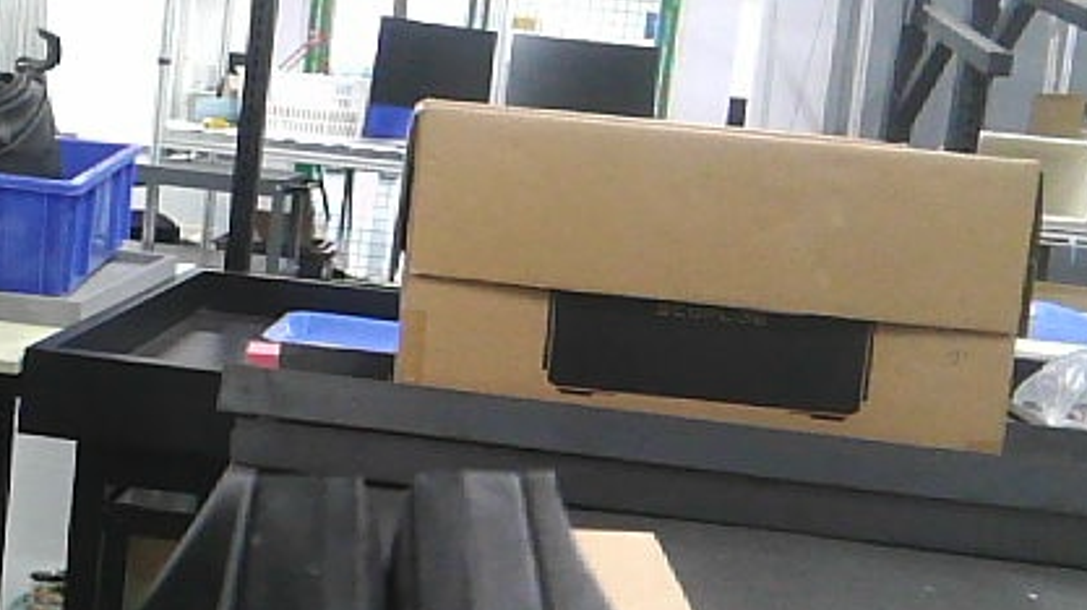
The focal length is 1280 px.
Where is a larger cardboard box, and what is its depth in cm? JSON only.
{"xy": [725, 275], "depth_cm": 98.1}
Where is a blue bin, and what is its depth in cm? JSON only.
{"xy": [32, 235], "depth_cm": 166.6}
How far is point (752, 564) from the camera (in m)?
0.897
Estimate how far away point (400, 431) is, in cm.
97.8
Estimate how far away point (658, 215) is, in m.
0.976
